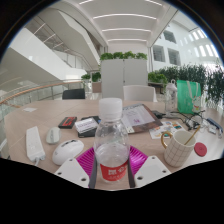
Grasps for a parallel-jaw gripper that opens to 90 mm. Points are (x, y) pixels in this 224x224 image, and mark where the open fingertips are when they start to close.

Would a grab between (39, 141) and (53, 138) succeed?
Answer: No

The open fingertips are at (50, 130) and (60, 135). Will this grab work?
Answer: No

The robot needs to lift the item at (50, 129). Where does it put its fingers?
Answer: [[45, 139], [62, 136]]

